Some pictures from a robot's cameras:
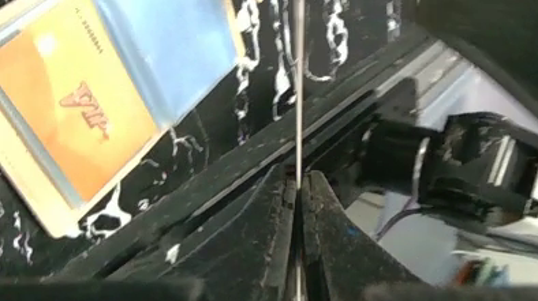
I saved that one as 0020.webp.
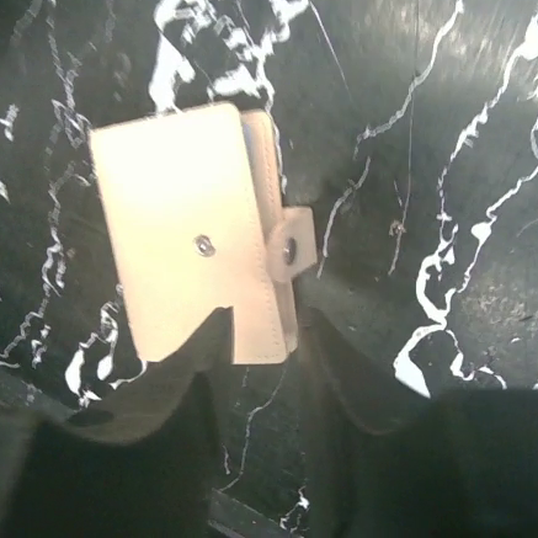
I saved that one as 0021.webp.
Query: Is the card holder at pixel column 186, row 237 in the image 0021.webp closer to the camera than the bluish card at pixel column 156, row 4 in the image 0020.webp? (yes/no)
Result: Yes
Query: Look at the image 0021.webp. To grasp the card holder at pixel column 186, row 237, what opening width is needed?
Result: 8.8 centimetres
